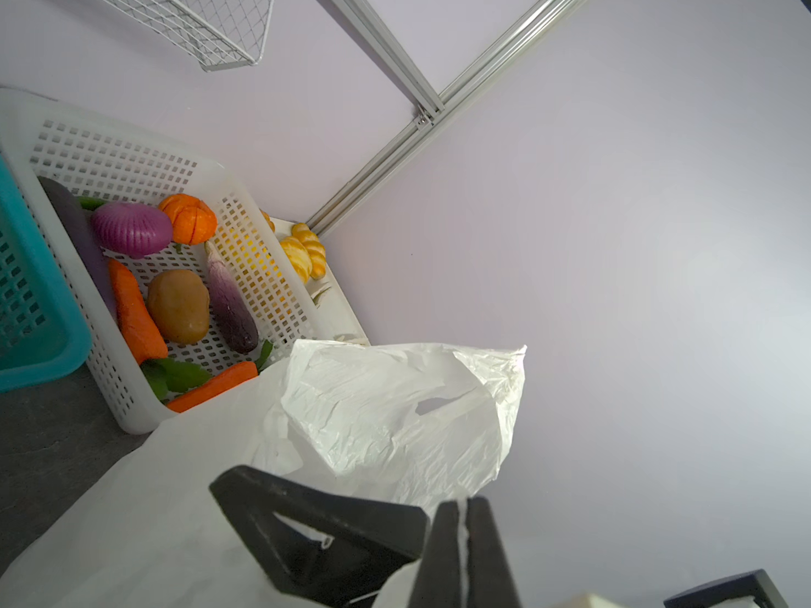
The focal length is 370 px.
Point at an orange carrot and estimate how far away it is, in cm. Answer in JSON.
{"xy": [142, 335], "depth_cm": 39.1}
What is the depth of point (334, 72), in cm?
57.7
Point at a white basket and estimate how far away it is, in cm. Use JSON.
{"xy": [109, 159], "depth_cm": 43.9}
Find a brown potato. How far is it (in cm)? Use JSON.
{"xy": [179, 299], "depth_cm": 43.3}
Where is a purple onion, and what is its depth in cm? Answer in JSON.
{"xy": [131, 228], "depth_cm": 42.3}
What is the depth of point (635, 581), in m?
0.647
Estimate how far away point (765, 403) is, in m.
0.589
